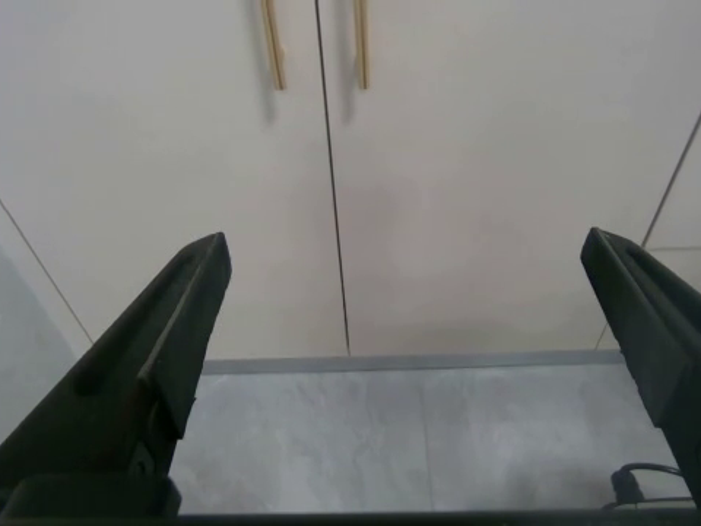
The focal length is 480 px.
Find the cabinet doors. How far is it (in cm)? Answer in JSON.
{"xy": [494, 174], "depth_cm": 55.1}
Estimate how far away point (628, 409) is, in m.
0.803
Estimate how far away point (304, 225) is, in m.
0.593
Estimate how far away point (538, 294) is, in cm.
68.4
